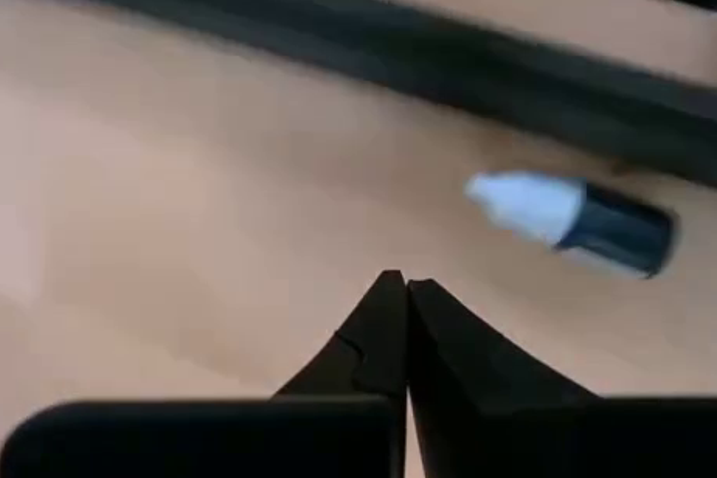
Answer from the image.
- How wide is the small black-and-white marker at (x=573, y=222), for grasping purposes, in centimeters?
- Around 1.8 cm
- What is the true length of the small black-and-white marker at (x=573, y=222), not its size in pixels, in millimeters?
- Around 50 mm
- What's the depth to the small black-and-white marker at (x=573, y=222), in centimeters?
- Around 11.9 cm
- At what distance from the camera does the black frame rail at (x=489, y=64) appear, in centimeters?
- Around 11.6 cm
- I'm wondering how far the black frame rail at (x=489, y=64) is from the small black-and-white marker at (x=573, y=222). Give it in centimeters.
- Around 4.2 cm
